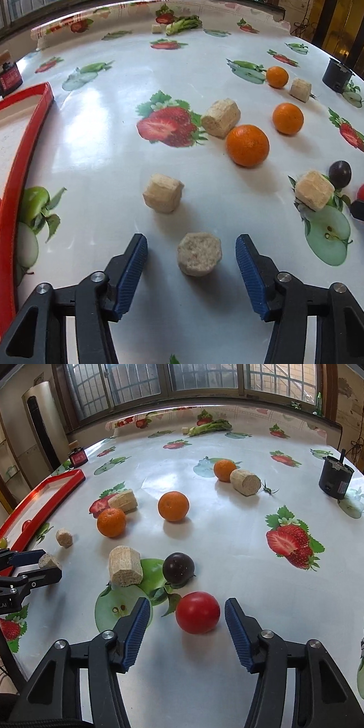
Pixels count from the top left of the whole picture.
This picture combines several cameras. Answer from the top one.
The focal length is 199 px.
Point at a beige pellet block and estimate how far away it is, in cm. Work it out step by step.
Pixel: (199, 258)
Opposite edges: (177, 254), (222, 254)
Size in pixels = 222 − 177 = 45 px
True size ≈ 2.4 cm
Distance from the camera = focal length × true size ÷ size in pixels = 199 × 2.4 ÷ 45 = 10.6 cm
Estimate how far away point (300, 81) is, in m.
0.227
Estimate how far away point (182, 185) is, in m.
0.134
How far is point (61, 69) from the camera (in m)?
0.269
